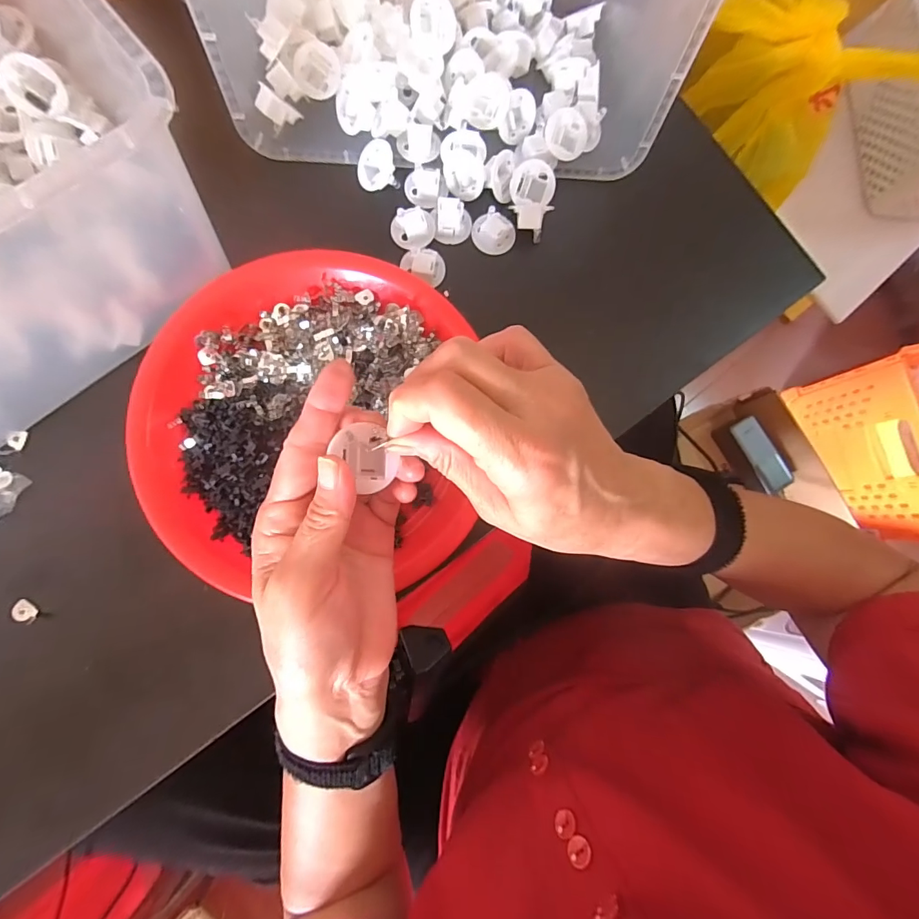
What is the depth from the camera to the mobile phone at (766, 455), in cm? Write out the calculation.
Edge pixels: (743, 418), (784, 491)
Physical size across the view ≈ 13.7 cm
Size in pixels = √((784 - 743)² + (491 - 418)²) = 84 px
Focal length ≈ 430 px
Distance = focal length × physical size / size in pixels = 430 × 13.7 / 84 = 70.1 cm
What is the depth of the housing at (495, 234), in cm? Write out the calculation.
Edge pixels: (477, 218), (509, 250)
Physical size across the view ≈ 3.4 cm
Size in pixels = √((509 - 477)² + (250 - 218)²) = 45 px
Distance = focal length × physical size / size in pixels = 430 × 3.4 / 45 = 32.5 cm
